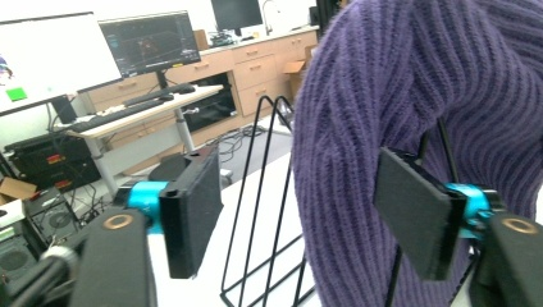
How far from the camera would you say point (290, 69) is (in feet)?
10.318

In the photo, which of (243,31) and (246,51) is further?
(243,31)

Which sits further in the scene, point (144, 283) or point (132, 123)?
point (132, 123)

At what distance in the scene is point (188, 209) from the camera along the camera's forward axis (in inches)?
3.11

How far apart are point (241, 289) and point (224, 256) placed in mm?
75

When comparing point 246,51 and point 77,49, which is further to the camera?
point 246,51

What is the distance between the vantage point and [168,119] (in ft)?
7.774

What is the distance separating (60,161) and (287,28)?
9.646 feet

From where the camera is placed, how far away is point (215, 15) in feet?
9.898

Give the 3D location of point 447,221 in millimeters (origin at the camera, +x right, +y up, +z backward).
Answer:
(41, -16, -65)

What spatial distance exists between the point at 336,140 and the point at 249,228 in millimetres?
284

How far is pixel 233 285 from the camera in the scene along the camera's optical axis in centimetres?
28.6

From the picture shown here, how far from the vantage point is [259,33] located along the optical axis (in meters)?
3.405

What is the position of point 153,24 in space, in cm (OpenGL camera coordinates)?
(-73.0, 78.9, -169.7)

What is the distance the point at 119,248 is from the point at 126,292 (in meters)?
0.015

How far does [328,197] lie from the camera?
0.119m

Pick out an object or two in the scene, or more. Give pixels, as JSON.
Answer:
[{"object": "rack", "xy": [256, 192]}, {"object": "hat", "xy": [386, 96]}]

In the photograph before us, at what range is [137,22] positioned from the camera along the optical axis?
1.649m
